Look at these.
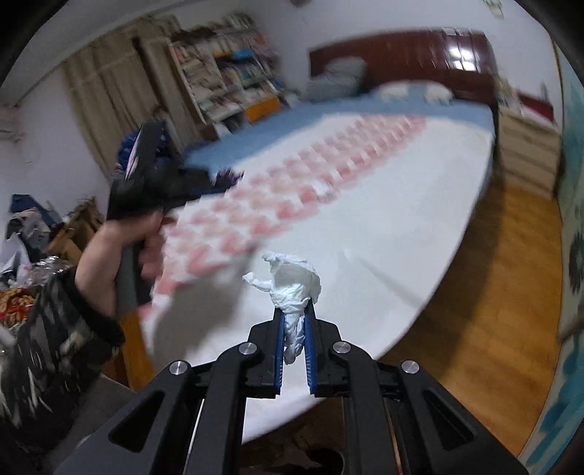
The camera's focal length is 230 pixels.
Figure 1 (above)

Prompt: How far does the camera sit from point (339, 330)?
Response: 0.228 m

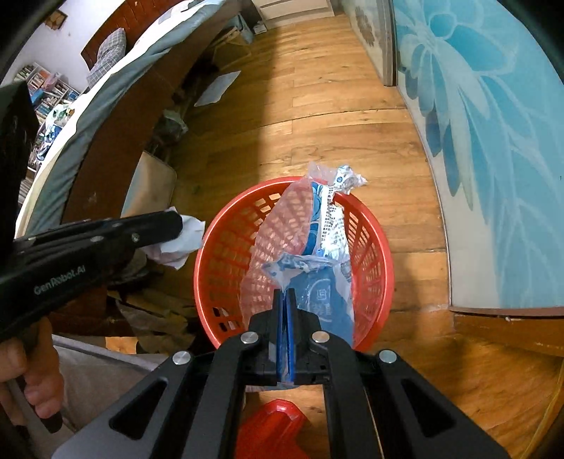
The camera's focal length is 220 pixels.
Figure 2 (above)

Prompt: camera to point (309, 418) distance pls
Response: 0.389 m

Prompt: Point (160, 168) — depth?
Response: 0.668 m

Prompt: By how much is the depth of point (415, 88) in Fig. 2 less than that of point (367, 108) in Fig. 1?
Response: 0.686 m

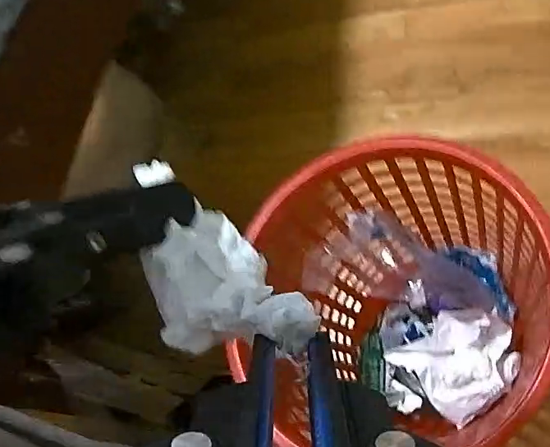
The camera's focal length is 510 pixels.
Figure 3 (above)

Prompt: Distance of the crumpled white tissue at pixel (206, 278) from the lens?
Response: 0.137 m

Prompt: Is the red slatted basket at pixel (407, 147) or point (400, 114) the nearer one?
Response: The red slatted basket at pixel (407, 147)

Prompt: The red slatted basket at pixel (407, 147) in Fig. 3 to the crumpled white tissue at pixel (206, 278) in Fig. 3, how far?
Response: 0.287 m

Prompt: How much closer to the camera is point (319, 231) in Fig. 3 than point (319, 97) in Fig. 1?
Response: 1.068 m

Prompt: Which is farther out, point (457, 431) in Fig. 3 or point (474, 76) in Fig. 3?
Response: Point (474, 76) in Fig. 3

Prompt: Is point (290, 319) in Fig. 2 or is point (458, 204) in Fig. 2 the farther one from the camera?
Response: Point (458, 204) in Fig. 2

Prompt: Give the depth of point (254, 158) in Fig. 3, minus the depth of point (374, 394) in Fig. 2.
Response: 0.719 m

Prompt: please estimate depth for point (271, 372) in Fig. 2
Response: 0.066 m

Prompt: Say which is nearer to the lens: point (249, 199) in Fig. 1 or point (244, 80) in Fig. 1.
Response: Point (249, 199) in Fig. 1

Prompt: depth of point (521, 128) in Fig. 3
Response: 0.584 m

